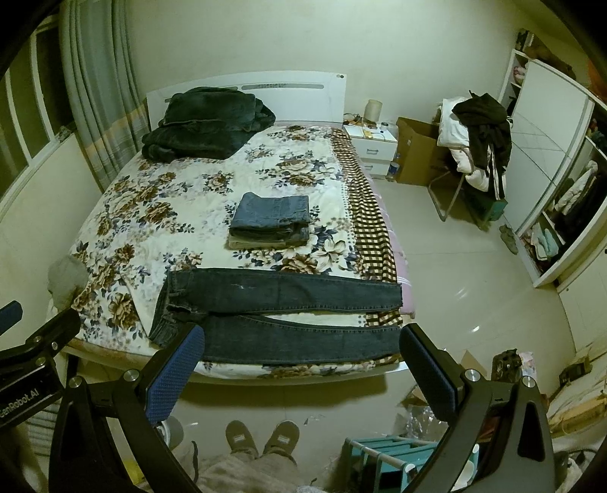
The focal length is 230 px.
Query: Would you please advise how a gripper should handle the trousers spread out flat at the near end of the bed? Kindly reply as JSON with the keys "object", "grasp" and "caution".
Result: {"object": "dark jeans", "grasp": "pinch the fabric at the edge of one leg and fold it over the other", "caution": "avoid catching the bed cover underneath"}
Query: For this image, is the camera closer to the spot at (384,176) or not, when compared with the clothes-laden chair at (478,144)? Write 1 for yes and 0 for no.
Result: 0
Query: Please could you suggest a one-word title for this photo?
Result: Bedroom
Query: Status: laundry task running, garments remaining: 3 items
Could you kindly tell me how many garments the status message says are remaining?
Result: 3 items
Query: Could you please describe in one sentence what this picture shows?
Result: A bedroom seen from above a robotic gripper, with jeans laid out on a floral-covered bed, a folded stack of clothing behind them, and a chair piled with clothes near a wardrobe.
